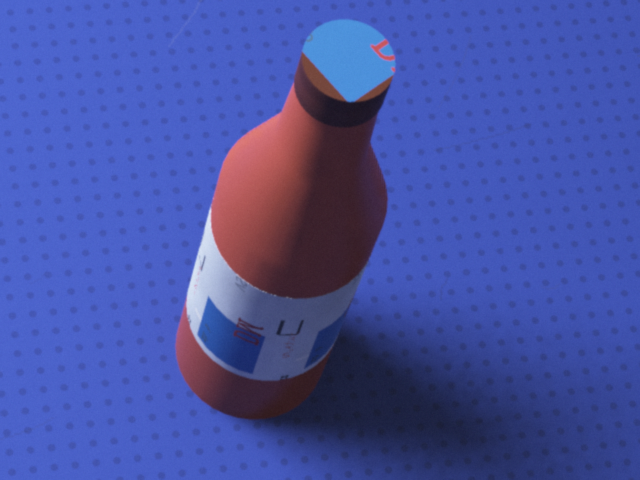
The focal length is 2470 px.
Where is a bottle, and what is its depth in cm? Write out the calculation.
Pixel: (290, 232)
Edges: (214, 196), (375, 241)
Size in the image = √((375 − 214)² + (241 − 196)²) = 167 px
Real size ≈ 5.8 cm
Distance from the camera = focal length × real size ÷ size in the image = 2470 × 5.8 ÷ 167 = 85.8 cm
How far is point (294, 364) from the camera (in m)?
0.926
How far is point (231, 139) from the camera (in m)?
1.025
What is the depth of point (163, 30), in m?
1.042
